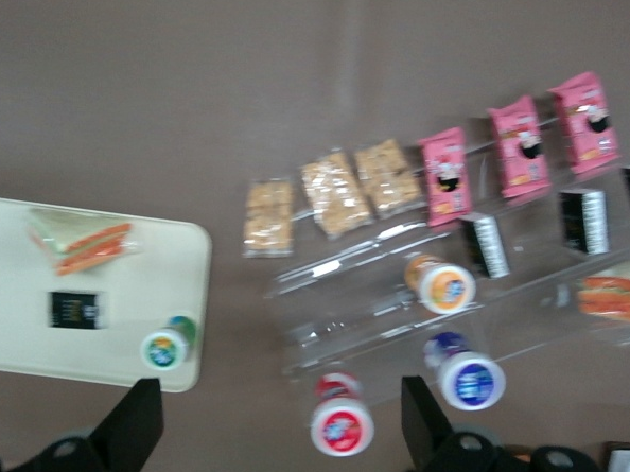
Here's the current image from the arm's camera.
the surface at [419, 168] z-depth (centimetres): 58
the surface at [194, 231] observed depth (centimetres): 61
camera distance difference the surface at [18, 406] vs the surface at [17, 469] (centimetres): 54
the surface at [328, 273] distance to camera (centimetres): 62
camera depth of the surface at [513, 432] (centimetres): 65
Euclidean the surface at [17, 469]–the surface at [419, 168] (centimetres): 56
the surface at [259, 39] observed depth (centimetres): 58
